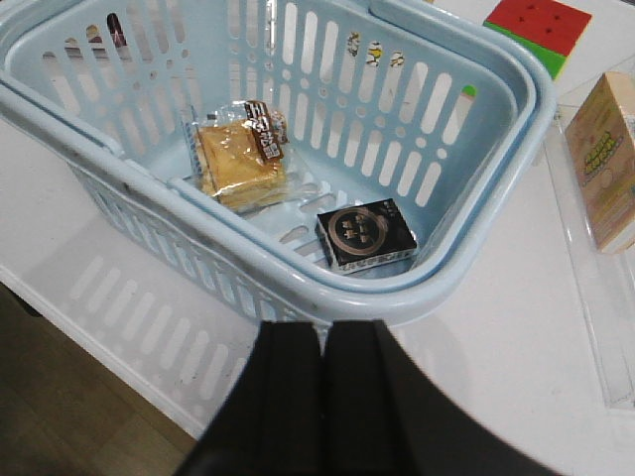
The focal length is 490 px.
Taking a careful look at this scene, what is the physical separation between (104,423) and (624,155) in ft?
3.53

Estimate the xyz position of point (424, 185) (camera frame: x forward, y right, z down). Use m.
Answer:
(0.428, 0.096, -0.036)

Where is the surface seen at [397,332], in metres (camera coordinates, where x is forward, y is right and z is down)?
(0.400, 0.068, 0.087)

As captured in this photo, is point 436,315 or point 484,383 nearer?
point 484,383

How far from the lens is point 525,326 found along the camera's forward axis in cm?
41.2

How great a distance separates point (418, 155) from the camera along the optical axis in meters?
0.42

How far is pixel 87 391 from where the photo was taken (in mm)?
1096

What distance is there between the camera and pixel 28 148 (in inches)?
18.85

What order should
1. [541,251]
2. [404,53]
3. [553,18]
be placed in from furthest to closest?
1. [553,18]
2. [541,251]
3. [404,53]

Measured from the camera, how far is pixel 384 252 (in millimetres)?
402

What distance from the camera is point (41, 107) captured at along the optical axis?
0.26m

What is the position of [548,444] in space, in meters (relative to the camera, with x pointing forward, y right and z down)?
(0.360, 0.171, 0.159)

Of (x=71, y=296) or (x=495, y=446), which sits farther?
(x=71, y=296)

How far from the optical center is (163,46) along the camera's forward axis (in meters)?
0.42

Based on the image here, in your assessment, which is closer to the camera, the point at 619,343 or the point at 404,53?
the point at 404,53

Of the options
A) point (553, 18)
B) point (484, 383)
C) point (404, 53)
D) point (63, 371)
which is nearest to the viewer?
point (404, 53)

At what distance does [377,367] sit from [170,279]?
0.34 meters

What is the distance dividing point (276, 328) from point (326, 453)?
36mm

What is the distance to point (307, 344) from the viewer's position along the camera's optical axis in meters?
0.10

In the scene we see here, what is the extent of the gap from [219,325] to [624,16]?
0.70 metres

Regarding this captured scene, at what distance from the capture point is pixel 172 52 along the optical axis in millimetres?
419

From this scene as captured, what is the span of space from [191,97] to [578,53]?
19.44 inches

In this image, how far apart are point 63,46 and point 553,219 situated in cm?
44.1
